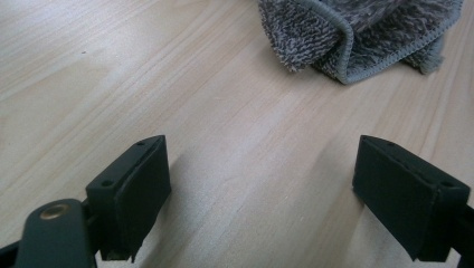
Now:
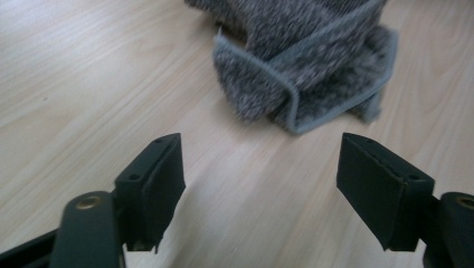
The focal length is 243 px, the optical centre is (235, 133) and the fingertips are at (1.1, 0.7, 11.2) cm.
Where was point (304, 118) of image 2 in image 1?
[355, 68]
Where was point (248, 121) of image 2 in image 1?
[296, 66]
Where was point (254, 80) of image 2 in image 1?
[304, 20]
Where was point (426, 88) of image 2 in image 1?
out of view
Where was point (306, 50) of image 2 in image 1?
out of view
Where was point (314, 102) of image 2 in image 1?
[366, 49]
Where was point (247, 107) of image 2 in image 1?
[295, 51]
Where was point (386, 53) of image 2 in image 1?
out of view
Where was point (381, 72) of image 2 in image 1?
[448, 12]
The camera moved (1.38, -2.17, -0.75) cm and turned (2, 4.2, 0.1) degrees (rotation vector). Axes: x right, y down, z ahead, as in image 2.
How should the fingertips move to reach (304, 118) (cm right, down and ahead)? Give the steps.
In image 1: (355, 68)
Lens distortion: small
Corrected for the turn = (355, 68) rotated by (-2, -4.2, -0.1) degrees = (333, 79)
Shift in y = 79 - 118 = -39 px
Pixels from centre = 79 - 133 = -54 px
Depth = (focal length · move down - pixels from centre · move ahead) / shift = (243 · (-2.17) - (-54) · (-0.75)) / (-39) = (-527.31 - 40.5) / (-39) = -567.81 / (-39) = 14.6 cm
Right of the camera = (x - centre x) · depth / focal length = (304 - 235) · 14.6 / 243 = 4.1 cm
Down from the camera = (y - centre y) · depth / focal length = (118 - 133) · 14.6 / 243 = -0.9 cm
From the fingertips = (right, down, depth) - fingertips = (4.1, -0.9, 14.6) - (1.1, 0.7, 11.2) = (3.0, -1.6, 3.4) cm
Between the fingers? no
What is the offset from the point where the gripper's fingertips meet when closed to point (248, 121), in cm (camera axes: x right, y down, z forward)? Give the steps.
In image 1: (296, 66)
Lens distortion: small
Corrected for the turn = (296, 66) rotated by (-2, -4.2, -0.1) degrees = (277, 76)
Shift in y = 76 - 121 = -45 px
Pixels from centre = 76 - 133 = -57 px
Depth = (focal length · move down - pixels from centre · move ahead) / shift = (243 · (-2.17) - (-57) · (-0.75)) / (-45) = (-527.31 - 42.75) / (-45) = -570.06 / (-45) = 12.7 cm
Right of the camera = (x - centre x) · depth / focal length = (248 - 235) · 12.7 / 243 = 0.7 cm
Down from the camera = (y - centre y) · depth / focal length = (121 - 133) · 12.7 / 243 = -0.6 cm
From the fingertips = (right, down, depth) - fingertips = (0.7, -0.6, 12.7) - (1.1, 0.7, 11.2) = (-0.4, -1.3, 1.5) cm
Between the fingers? no
